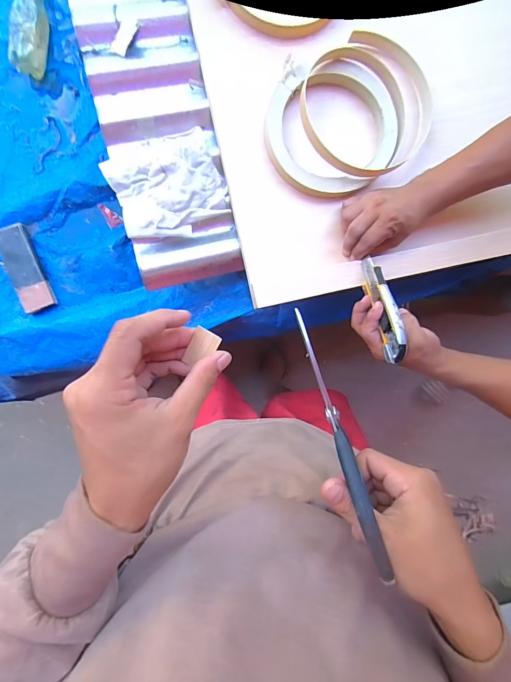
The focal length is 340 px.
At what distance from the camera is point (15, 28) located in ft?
1.88

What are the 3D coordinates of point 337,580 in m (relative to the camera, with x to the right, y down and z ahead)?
(0.065, 0.188, 0.271)

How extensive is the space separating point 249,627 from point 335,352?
1215 millimetres

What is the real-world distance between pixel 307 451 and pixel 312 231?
33.6cm

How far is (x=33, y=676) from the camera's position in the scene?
225 millimetres

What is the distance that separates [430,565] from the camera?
245 millimetres

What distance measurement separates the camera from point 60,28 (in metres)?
0.64

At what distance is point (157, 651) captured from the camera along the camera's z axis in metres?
0.19

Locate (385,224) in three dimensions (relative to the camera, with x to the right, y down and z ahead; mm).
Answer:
(179, -160, 473)

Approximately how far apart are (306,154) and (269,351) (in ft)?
2.58

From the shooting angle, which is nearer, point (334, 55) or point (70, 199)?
point (334, 55)

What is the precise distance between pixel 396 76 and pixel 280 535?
0.65 m

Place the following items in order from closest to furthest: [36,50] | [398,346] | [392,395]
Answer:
[398,346]
[36,50]
[392,395]

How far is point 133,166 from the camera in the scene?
0.51 metres

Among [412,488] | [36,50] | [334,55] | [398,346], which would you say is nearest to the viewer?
[412,488]

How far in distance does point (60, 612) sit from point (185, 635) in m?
0.09

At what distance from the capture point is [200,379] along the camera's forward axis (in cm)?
24.9

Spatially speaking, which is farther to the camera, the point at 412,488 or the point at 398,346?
the point at 398,346

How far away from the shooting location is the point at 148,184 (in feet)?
1.72

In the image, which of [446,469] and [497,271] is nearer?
[497,271]

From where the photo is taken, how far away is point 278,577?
25.1 cm

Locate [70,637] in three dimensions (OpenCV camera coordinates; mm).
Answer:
(-118, 188, 219)

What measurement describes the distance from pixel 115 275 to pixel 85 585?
0.52 m
